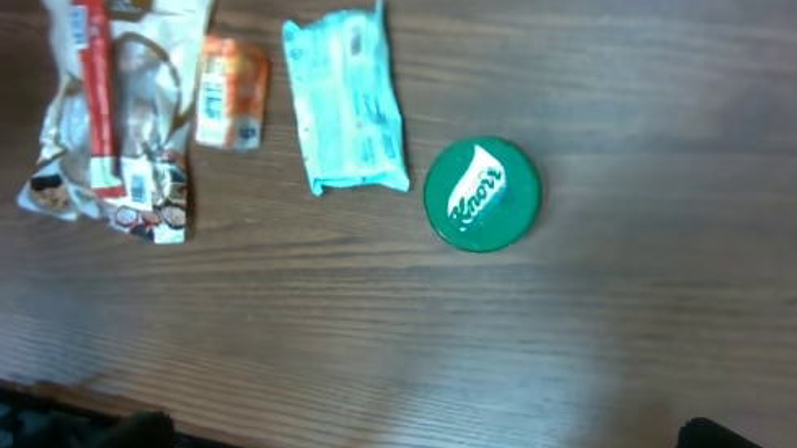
1. Is moving the gripper left a move toward the teal wipes pack at pixel [338, 54]? Reply YES or NO.
YES
2. Would a straight-line move of 20 cm from the gripper's fingertips be enough to reach the orange packet at pixel [237, 62]? Reply YES or NO.
NO
